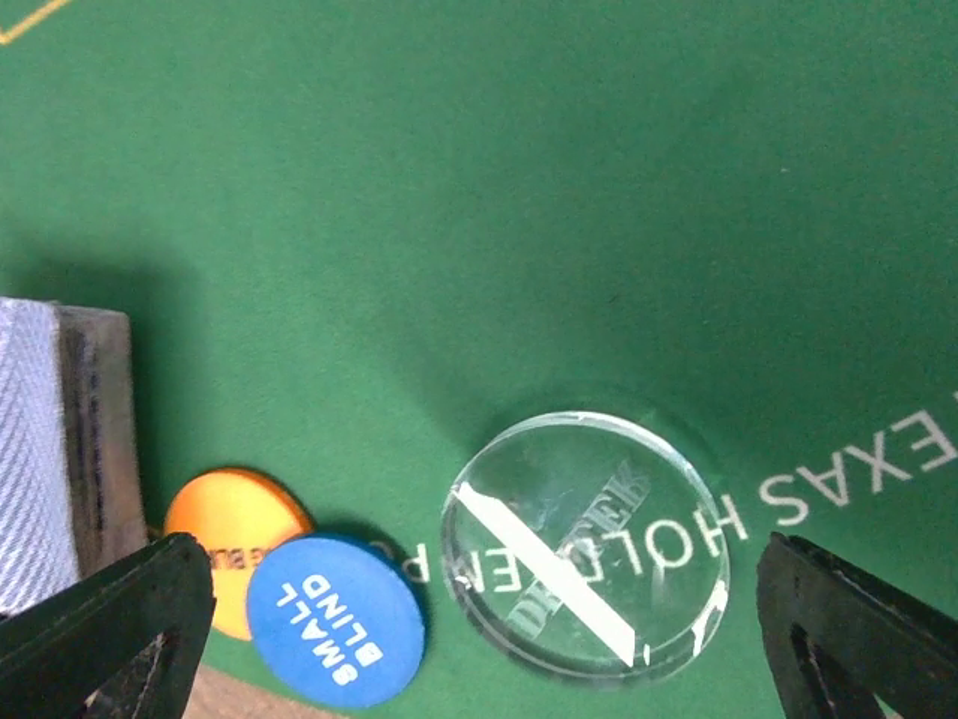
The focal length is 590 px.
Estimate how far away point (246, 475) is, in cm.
15.3
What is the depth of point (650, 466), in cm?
12.2
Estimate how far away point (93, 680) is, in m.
0.07
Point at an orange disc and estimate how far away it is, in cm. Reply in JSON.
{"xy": [223, 532], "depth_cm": 15.7}
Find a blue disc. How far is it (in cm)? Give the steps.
Position in the image: (337, 632)
Edge pixels: (261, 562), (409, 681)
Span in pixels = √((409 - 261)² + (681 - 562)²) = 190 px
True span ≈ 4.8 cm
Distance from the camera = focal length × true span / span in pixels = 590 × 4.8 / 190 = 14.9 cm
